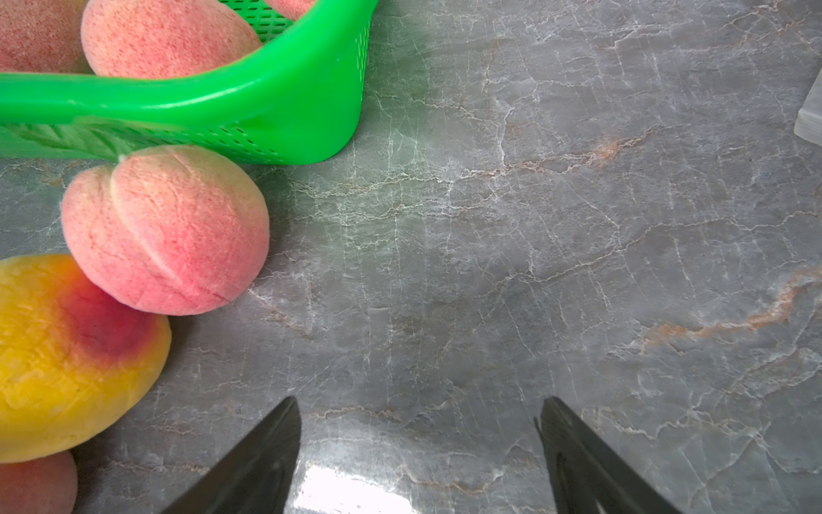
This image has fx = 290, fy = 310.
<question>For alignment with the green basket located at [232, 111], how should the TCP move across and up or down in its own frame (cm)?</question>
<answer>It's 5.7 centimeters to the left and 8.4 centimeters up in the gripper's frame.</answer>
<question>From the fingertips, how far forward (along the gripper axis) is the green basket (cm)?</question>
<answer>Close to 3.4 centimeters.</answer>
